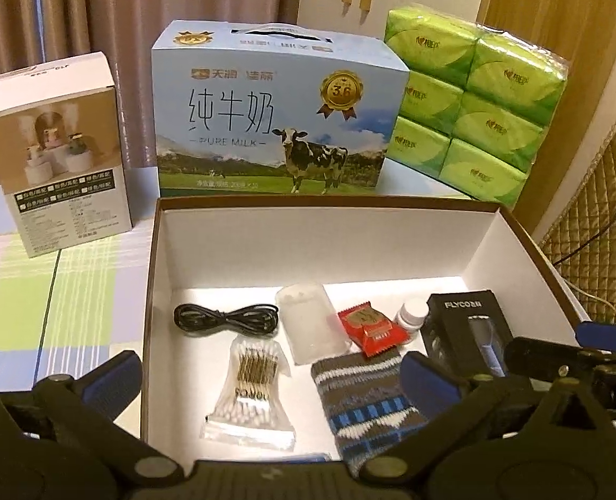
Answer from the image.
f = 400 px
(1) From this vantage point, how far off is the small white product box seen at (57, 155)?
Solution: ~31.2 cm
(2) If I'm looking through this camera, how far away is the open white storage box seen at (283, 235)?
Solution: ~35.3 cm
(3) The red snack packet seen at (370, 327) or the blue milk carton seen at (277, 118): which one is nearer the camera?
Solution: the red snack packet
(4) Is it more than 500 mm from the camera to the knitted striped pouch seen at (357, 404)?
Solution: no
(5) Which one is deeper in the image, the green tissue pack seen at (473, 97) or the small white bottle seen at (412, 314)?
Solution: the green tissue pack
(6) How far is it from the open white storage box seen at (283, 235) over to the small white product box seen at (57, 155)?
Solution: ~22.9 cm
